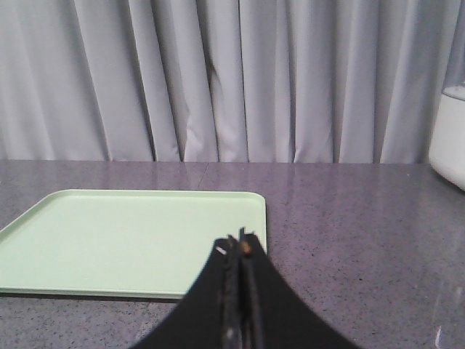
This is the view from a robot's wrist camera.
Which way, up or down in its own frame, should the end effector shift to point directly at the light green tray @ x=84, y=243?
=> down
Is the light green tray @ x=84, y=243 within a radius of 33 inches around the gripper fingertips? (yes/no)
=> yes
